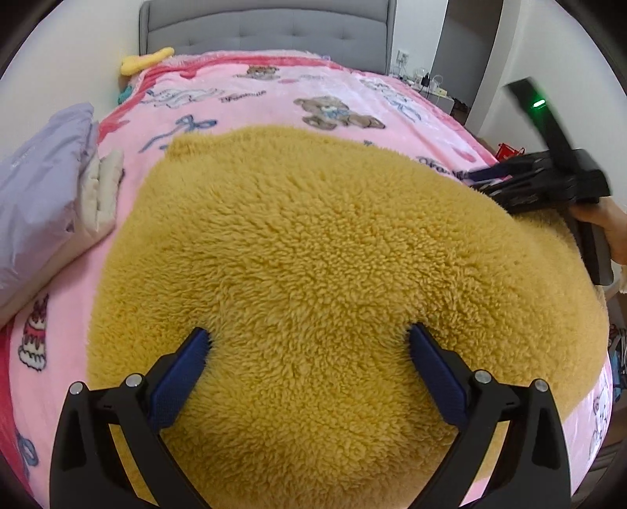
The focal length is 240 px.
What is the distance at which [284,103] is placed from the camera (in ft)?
1.485

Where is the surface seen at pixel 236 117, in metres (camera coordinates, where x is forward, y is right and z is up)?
(0.396, -0.143, 0.286)

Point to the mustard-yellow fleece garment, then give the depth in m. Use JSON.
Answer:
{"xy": [314, 243], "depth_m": 0.110}

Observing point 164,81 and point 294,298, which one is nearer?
point 294,298

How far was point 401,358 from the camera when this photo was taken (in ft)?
0.322

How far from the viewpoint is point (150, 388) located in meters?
0.061

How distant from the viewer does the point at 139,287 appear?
10.8cm

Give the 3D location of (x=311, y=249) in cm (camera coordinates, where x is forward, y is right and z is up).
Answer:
(10.9, 0.1, 0.6)

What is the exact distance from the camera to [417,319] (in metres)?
0.104

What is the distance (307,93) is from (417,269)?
599mm

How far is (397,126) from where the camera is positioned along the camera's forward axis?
0.432 meters

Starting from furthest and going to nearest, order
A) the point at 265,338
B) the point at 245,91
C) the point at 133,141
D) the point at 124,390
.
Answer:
the point at 245,91 → the point at 133,141 → the point at 265,338 → the point at 124,390

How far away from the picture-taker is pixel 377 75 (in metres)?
0.834

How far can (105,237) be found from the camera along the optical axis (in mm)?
215

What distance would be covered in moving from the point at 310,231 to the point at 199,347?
2.86 inches

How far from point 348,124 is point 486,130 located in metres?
2.440

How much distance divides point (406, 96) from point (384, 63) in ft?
2.605

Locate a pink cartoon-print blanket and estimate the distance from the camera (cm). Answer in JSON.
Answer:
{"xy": [251, 102], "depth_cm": 45.2}

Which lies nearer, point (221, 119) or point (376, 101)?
point (221, 119)

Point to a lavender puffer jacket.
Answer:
(39,188)
